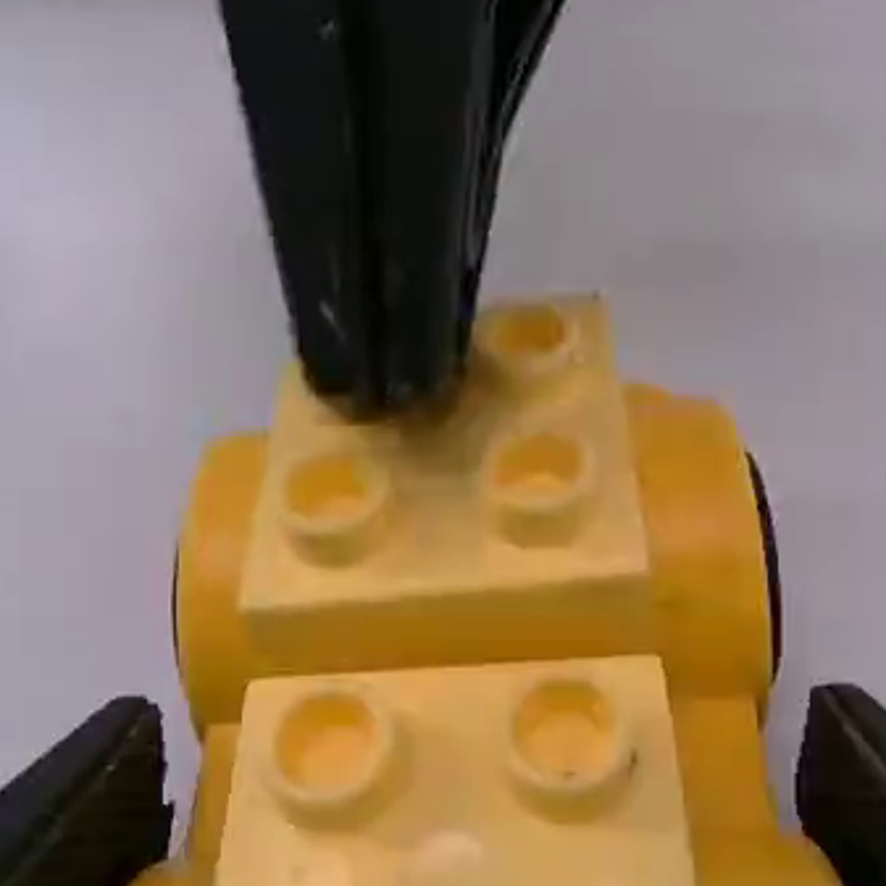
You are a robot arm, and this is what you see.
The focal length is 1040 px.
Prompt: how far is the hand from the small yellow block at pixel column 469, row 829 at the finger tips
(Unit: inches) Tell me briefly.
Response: 1.0 in away.

